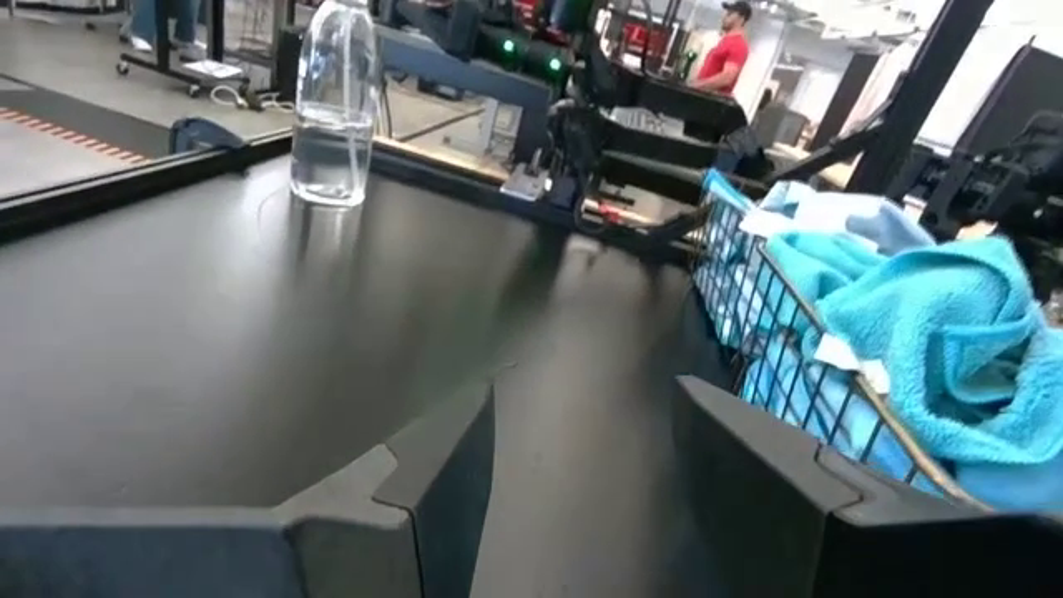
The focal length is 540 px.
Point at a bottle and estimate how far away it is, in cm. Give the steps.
Location: (338, 93)
Endpoints: (296, 98), (375, 105)
Apparent size = sqrt((375 - 296)^2 + (105 - 98)^2) = 79 px
True size: about 7.5 cm
Depth = focal length * true size / apparent size = 540 * 7.5 / 79 = 51.3 cm
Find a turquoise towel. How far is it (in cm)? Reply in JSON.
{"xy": [935, 314], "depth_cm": 22.5}
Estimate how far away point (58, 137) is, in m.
2.49
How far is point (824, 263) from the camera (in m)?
0.38
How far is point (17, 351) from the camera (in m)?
0.28
